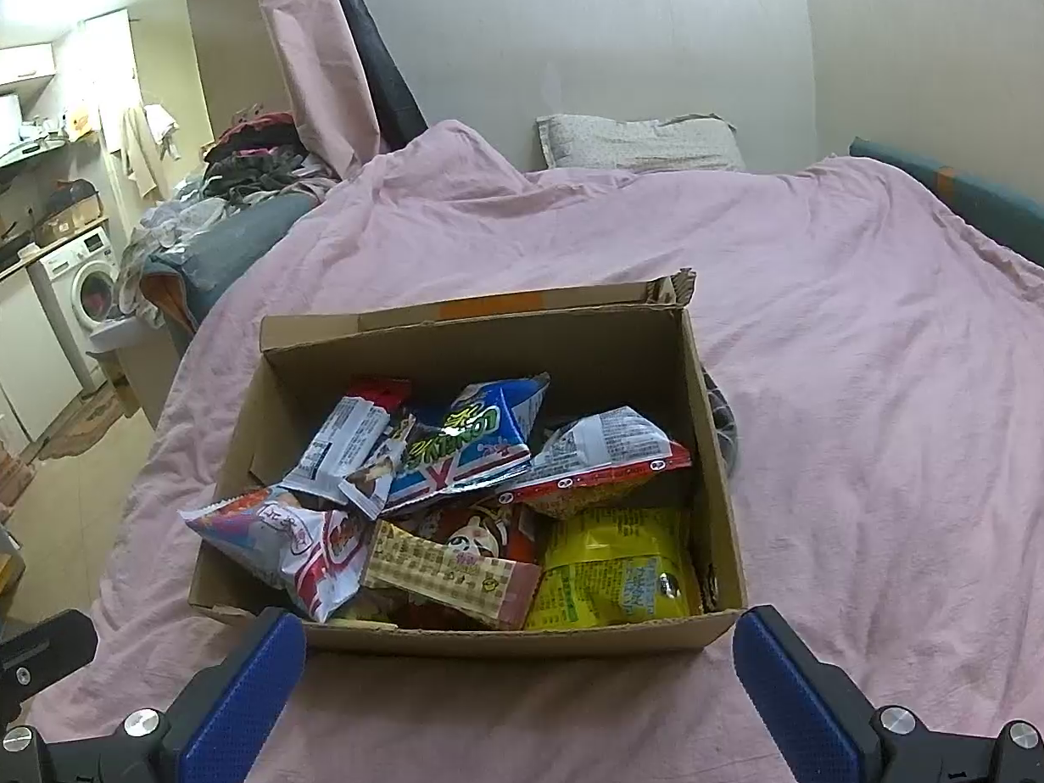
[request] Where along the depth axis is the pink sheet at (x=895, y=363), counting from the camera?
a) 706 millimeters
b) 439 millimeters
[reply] b)
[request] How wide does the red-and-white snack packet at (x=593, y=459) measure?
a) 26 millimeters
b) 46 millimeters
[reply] b)
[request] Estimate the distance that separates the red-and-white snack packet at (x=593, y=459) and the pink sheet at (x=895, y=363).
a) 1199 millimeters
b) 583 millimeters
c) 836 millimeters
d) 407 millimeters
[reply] d)
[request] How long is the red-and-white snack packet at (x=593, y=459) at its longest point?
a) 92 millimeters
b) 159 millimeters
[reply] a)
